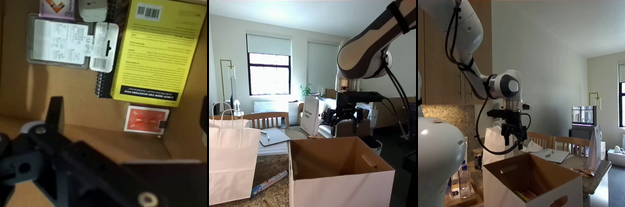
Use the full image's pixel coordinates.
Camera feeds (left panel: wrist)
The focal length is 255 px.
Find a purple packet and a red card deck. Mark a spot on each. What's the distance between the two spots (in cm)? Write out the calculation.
Purple packet: pixel (57, 0), depth ≈ 44.3 cm
Red card deck: pixel (146, 120), depth ≈ 57.5 cm
Difference across the image ≈ 29.5 cm
Depth difference = 57.5 − 44.3 = 13.2 cm
Distance = √(difference across the image² + depth difference²) = √(29.5² + 13.2²) = 32.3 cm
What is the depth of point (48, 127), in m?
0.121
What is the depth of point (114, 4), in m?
0.489
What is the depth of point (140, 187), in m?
0.074
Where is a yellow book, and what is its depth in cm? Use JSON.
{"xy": [158, 50], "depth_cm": 49.5}
